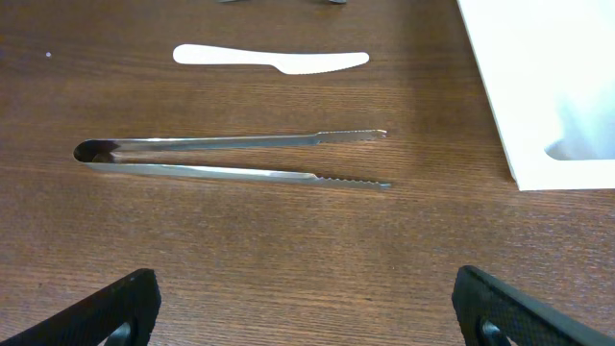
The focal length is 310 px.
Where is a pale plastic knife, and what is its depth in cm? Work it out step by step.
Position in the image: (193, 54)
Opposite edges: (173, 56), (359, 64)
Size in the image = √((359 − 173)² + (64 − 56)²) = 186 px
Real size ≈ 17.1 cm
Distance = focal length × real size / size in the image = 310 × 17.1 / 186 = 28.5 cm
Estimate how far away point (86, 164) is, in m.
0.241
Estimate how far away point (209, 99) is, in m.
0.259
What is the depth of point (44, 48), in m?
0.313
